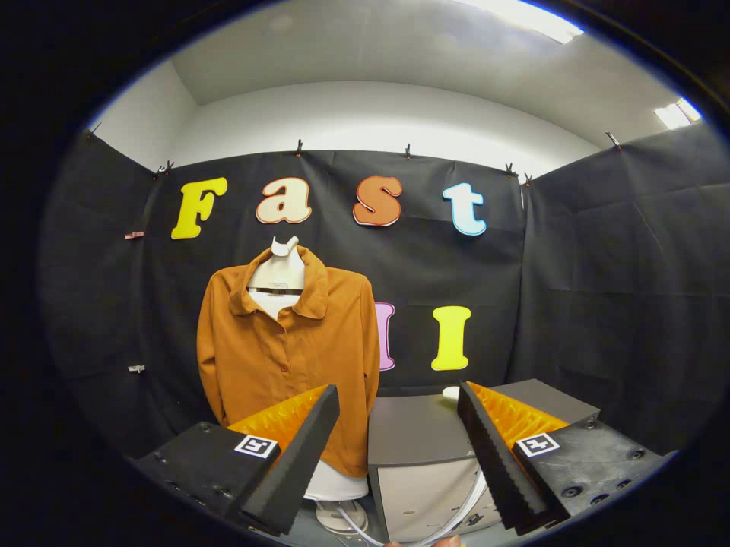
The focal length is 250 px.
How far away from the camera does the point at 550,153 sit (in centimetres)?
122.4

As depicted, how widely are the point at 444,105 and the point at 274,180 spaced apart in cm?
122.0

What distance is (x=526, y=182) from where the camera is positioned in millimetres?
1039

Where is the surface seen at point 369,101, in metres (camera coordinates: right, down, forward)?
(-0.025, -1.190, 1.151)

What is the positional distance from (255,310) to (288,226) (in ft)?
1.728

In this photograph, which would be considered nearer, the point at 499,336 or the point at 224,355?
the point at 224,355

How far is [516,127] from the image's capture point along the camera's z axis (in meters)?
1.240

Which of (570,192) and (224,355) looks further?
(570,192)

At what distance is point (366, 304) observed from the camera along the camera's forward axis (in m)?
0.532

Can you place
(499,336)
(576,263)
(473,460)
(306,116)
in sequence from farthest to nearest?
1. (306,116)
2. (499,336)
3. (576,263)
4. (473,460)

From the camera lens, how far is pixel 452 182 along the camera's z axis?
1.004 meters

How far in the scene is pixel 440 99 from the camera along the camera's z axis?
1.230 metres

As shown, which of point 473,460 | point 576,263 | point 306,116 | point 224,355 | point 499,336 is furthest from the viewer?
point 306,116

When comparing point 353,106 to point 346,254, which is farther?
point 353,106

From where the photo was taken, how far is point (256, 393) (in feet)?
1.516

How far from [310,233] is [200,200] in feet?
1.901

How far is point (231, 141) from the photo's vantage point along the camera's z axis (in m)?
1.003

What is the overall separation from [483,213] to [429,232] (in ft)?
0.962

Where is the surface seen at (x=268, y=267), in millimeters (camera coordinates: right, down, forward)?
(-220, -18, 538)

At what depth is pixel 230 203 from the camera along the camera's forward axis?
2.964 feet

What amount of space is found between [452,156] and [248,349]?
1243mm

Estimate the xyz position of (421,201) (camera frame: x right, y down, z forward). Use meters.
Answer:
(0.225, -0.343, 0.970)

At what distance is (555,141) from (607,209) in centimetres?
132.6
